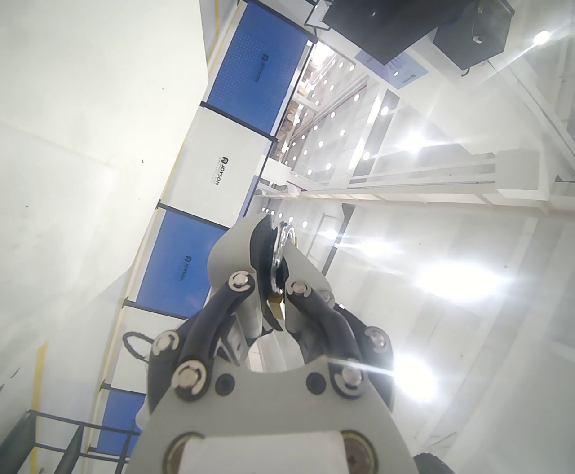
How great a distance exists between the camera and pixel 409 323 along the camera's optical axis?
153.86 inches

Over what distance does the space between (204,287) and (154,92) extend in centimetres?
326.9

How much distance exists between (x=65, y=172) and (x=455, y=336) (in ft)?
15.113

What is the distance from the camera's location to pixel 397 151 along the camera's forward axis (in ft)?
15.756

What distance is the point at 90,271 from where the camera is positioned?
0.373 metres

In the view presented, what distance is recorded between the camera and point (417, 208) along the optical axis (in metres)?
4.545

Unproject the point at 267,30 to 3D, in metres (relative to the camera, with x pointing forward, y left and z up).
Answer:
(2.681, 0.148, 2.724)

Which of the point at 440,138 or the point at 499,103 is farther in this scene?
the point at 440,138

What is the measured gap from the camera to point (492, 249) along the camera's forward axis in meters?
3.200

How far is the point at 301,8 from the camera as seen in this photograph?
2458mm

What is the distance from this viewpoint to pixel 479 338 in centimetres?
298.5

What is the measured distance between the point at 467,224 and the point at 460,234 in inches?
8.53

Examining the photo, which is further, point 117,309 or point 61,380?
point 117,309

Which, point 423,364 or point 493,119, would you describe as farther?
point 423,364

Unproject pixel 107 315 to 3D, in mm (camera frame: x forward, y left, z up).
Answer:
(2820, 2347, -1066)

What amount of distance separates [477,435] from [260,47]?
19.797 feet

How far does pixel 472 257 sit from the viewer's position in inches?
133.99
